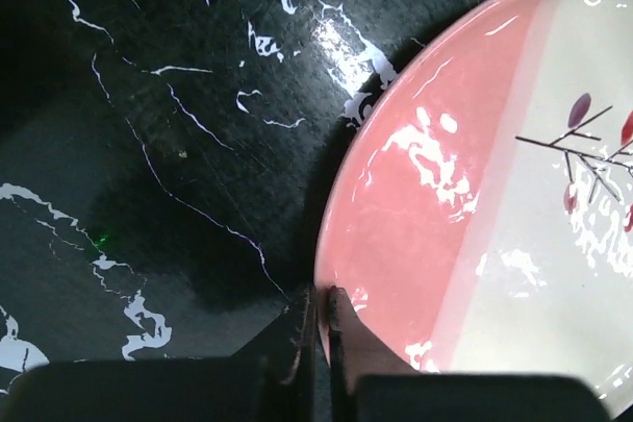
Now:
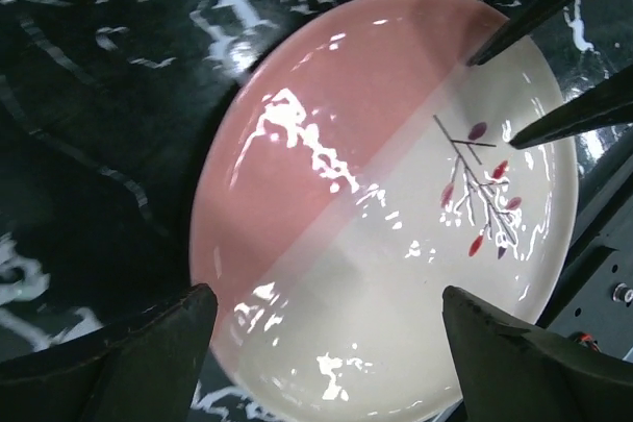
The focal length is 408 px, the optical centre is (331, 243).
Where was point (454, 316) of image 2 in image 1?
on the gripper
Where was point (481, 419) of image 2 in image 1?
on the gripper
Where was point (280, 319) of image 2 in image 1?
hidden
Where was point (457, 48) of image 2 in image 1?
moved
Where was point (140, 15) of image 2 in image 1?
[277, 75]
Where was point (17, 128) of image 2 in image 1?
[156, 192]
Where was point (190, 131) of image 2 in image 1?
[315, 191]
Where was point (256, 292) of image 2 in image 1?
hidden
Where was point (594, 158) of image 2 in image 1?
out of view
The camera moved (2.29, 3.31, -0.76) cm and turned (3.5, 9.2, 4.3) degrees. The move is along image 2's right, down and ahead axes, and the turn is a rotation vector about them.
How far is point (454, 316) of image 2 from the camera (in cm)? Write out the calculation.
In image 1: it moves with the camera, so can't triangulate
Depth: about 13.7 cm
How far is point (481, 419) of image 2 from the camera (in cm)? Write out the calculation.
In image 1: it moves with the camera, so can't triangulate
Depth: about 11.2 cm
